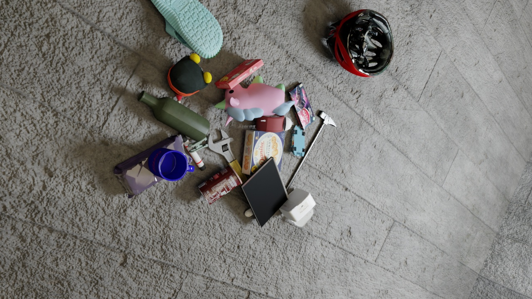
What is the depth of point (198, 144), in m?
1.107
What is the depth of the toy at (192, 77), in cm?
103.7
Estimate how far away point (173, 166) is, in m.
0.971
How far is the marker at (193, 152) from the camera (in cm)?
112.8
